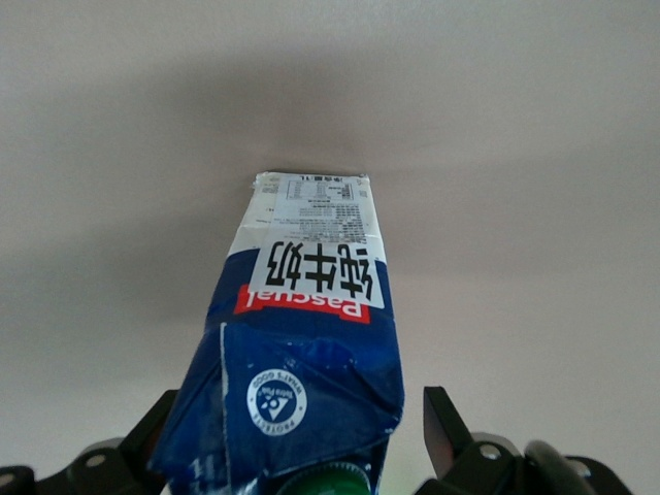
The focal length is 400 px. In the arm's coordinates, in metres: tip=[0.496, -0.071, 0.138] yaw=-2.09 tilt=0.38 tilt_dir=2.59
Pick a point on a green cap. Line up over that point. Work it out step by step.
Green cap: at (333, 479)
Going straight down, the gripper lands at: (316, 237)
Error right in the image ≈ 0.012 m
Error up in the image ≈ 0.024 m (measured parallel to the ground, though from here the point appears below the landing spot)
Image right, in the arm's axes = (cos(yaw), sin(yaw)) = (cos(-2.09), sin(-2.09)) = (-0.496, -0.868)
Image up, in the arm's axes = (-sin(yaw), cos(yaw)) = (0.868, -0.496)
Move = error right × image right + error up × image up = 0.012 × (-0.496, -0.868) + 0.024 × (0.868, -0.496) = (0.015, -0.022) m
New position = tip + move = (0.496, -0.071) + (0.015, -0.022) = (0.511, -0.093) m
Length of the move = √(0.015² + (-0.022)²) = 0.027 m
Lined up already (within 0.02 m)? 0.027 ≥ 0.02, so no
